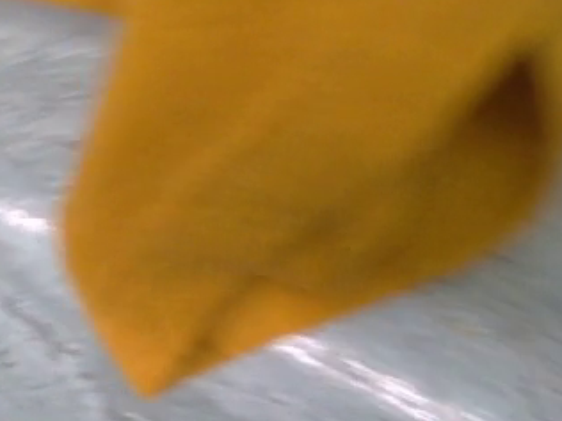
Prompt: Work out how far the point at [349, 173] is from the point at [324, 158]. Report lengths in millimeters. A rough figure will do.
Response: 5 millimeters or so.

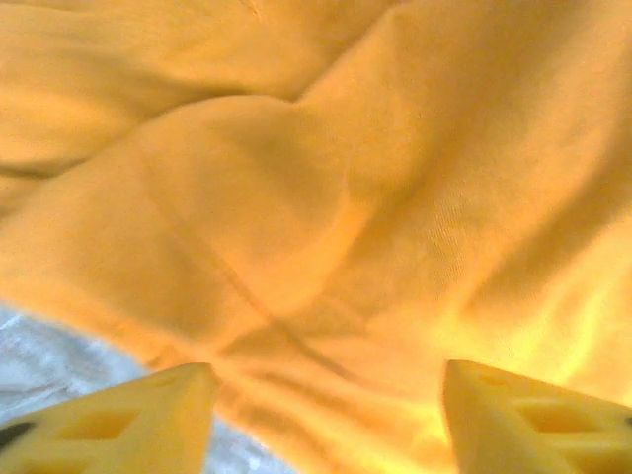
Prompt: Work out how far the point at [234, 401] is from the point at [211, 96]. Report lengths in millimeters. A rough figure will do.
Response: 108 millimeters or so.

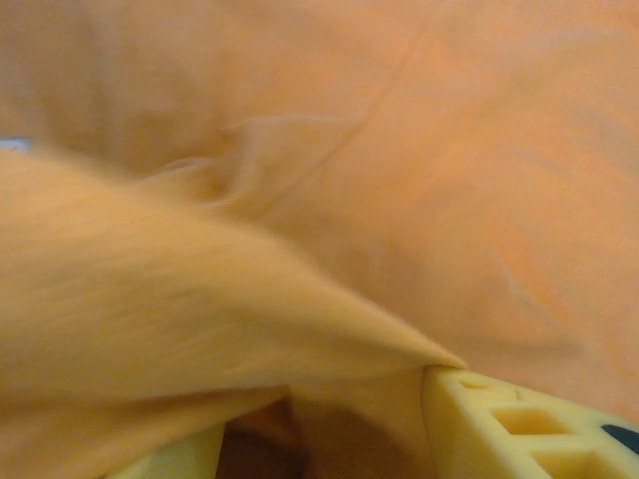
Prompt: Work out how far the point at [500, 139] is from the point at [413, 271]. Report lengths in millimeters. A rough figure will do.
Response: 103 millimeters or so.

